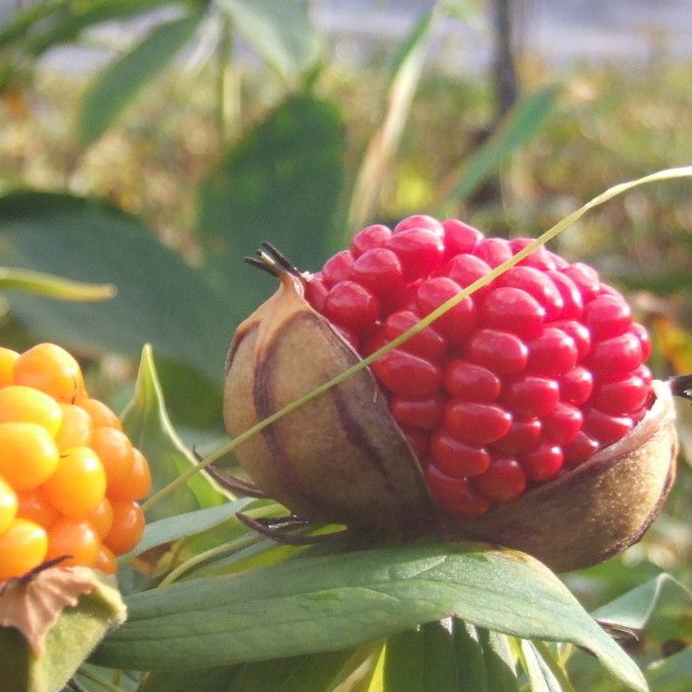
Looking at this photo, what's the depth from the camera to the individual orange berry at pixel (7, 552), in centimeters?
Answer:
The camera is 12.7 centimeters from the individual orange berry at pixel (7, 552).
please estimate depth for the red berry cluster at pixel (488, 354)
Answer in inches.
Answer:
Approximately 5.4 inches.
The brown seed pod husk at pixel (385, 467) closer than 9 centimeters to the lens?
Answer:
no
